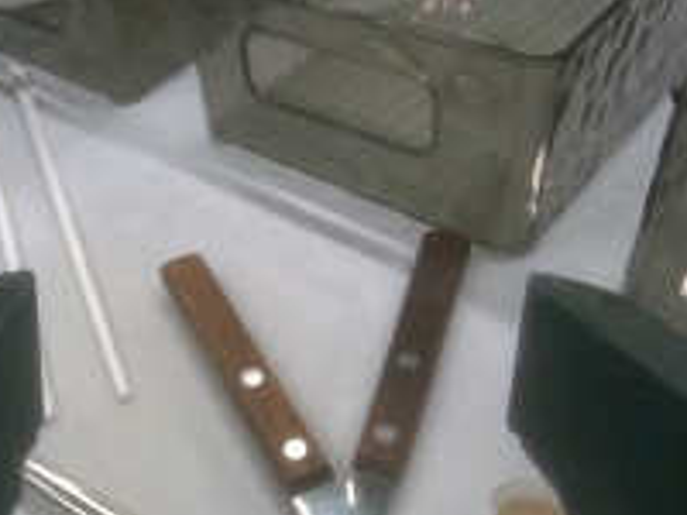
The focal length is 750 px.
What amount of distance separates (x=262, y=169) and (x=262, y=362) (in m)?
0.115

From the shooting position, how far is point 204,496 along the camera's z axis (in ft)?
0.665

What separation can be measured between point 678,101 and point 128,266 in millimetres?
181

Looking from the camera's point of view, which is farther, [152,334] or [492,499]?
[152,334]

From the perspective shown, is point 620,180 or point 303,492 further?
point 620,180

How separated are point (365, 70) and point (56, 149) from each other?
151 mm

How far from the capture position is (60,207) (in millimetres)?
296

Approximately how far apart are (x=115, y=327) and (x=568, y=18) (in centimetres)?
27.8

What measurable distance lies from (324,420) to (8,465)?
14.8 cm

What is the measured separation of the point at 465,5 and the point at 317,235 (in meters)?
0.196

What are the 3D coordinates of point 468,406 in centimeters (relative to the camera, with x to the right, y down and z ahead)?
(3.5, 4.3, 22.6)

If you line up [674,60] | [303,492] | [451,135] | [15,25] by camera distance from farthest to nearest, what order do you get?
1. [15,25]
2. [674,60]
3. [451,135]
4. [303,492]

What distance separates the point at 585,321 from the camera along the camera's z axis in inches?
3.57

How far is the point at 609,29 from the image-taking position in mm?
242

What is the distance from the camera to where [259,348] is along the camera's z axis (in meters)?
0.242

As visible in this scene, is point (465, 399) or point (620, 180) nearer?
point (465, 399)

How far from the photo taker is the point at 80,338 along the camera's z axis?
0.246m

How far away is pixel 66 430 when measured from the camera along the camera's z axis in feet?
0.715

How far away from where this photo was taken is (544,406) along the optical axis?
0.099 meters

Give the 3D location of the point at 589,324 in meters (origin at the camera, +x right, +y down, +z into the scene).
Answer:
(0.027, 0.008, 0.090)

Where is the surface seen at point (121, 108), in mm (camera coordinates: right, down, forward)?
(-109, -74, 356)

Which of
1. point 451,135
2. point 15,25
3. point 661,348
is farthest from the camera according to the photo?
point 15,25

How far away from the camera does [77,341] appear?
0.244 m
